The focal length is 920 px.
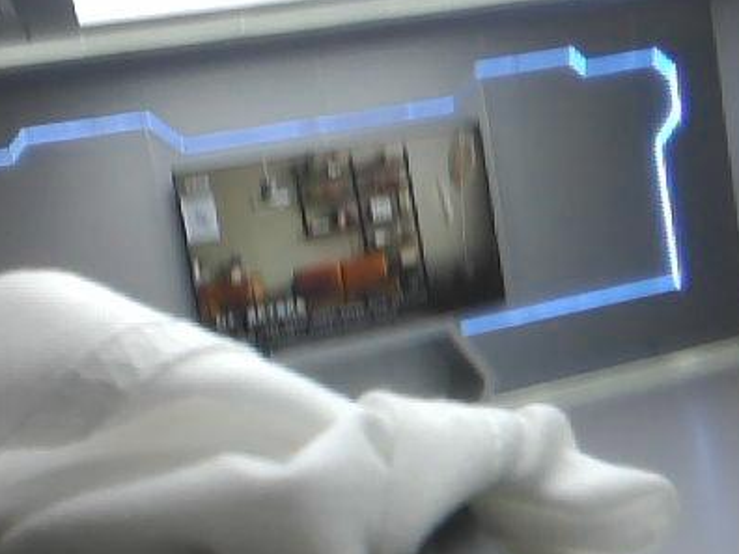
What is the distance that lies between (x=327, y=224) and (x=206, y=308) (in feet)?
2.76

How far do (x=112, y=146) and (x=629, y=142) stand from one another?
3194mm

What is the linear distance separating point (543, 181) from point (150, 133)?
238.6 cm

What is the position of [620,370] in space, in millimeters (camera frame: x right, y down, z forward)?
(1574, 587, 5786)

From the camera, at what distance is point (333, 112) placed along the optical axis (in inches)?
213.94

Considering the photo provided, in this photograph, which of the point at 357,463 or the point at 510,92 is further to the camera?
the point at 510,92

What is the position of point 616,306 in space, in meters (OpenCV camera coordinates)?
(1.554, 0.189, 5.802)

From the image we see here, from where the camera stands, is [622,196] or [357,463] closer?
[357,463]

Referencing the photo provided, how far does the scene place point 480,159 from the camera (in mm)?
5592

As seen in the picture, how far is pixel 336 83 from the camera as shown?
17.879 feet

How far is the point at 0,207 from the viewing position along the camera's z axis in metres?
4.91

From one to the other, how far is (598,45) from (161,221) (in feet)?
9.71

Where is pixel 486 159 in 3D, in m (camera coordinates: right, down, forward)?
(0.706, -0.713, 5.591)

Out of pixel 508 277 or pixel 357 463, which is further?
pixel 508 277

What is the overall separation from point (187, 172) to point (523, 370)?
231.8cm

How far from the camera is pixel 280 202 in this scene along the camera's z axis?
5.23 metres

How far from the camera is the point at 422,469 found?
4.00 inches

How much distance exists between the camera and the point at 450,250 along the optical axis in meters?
5.50

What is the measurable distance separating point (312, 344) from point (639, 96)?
2690 mm

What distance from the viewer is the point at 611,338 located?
18.985ft

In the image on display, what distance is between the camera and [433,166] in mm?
5500
